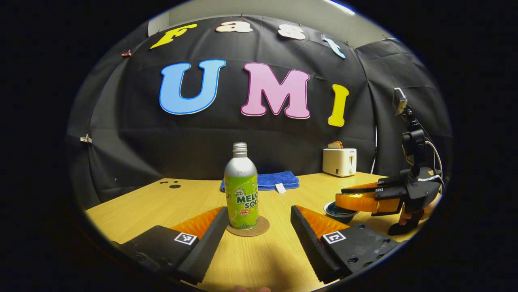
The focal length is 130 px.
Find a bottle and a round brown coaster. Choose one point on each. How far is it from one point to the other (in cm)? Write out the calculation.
Bottle: at (240, 175), depth: about 18.9 cm
Round brown coaster: at (263, 223), depth: about 22.8 cm
Offset in the image plane: about 13.7 cm
Depth offset = 22.8 - 18.9 = 3.9 cm
Straight-line distance = sqrt(offset in the image plane^2 + depth offset^2) = sqrt(13.7^2 + 3.9^2) = 14.2 cm
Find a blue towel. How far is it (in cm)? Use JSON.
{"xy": [268, 179], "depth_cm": 50.8}
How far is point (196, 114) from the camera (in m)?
0.448
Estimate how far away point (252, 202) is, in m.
0.203
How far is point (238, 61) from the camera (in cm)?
43.6
